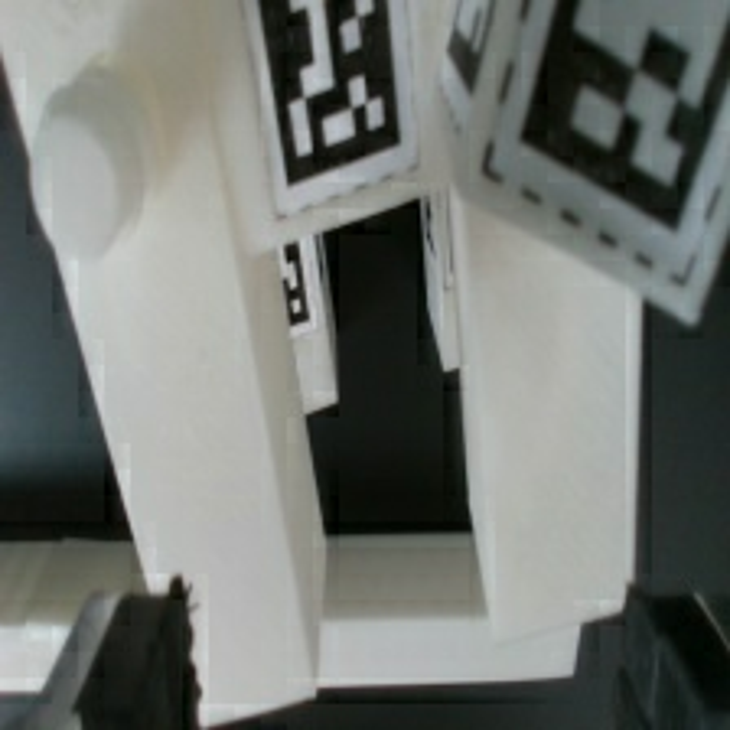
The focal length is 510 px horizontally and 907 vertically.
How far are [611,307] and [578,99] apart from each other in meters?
0.046

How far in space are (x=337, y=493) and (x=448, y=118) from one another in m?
0.169

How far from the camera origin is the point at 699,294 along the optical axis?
6.1 cm

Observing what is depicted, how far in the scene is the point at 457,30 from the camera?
0.073 m

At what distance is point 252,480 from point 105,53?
0.163 ft

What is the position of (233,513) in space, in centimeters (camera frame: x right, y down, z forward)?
(-2.8, 1.8, 10.5)

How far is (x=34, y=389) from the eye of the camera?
0.213 meters

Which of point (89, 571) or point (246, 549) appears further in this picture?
point (89, 571)

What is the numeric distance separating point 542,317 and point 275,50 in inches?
2.12

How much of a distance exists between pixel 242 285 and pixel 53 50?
1.40 inches

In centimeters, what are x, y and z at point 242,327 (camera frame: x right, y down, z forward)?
(-2.3, -0.3, 9.4)

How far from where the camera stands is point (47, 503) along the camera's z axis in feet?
0.743

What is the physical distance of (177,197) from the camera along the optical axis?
0.088 meters

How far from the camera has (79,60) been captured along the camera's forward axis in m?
0.082

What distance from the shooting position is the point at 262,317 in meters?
0.103

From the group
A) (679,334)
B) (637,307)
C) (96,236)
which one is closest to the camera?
(96,236)

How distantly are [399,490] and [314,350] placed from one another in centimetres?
6.5

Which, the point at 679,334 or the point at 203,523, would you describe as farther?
the point at 679,334

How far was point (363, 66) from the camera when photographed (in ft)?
0.274

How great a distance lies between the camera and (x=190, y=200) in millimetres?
88

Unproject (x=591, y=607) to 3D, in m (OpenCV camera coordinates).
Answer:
(0.048, 0.031, 0.113)

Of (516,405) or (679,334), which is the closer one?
(516,405)

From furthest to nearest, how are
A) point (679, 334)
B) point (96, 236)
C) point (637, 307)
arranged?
point (679, 334) > point (637, 307) > point (96, 236)
